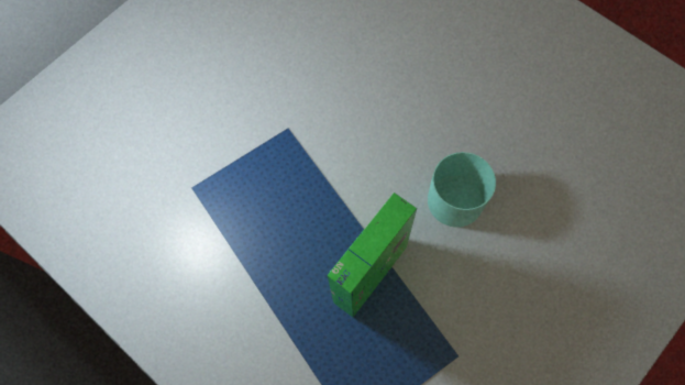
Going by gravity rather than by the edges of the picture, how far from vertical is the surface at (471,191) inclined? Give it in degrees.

89°.

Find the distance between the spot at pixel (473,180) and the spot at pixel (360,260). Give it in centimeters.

36.4 cm.

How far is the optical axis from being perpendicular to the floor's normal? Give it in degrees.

68°.

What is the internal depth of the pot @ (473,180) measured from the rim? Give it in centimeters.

9.4 cm.

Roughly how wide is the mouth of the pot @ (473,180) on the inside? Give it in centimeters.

10.6 cm.

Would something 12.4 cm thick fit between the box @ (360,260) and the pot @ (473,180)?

No.

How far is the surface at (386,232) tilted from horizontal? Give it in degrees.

0°.

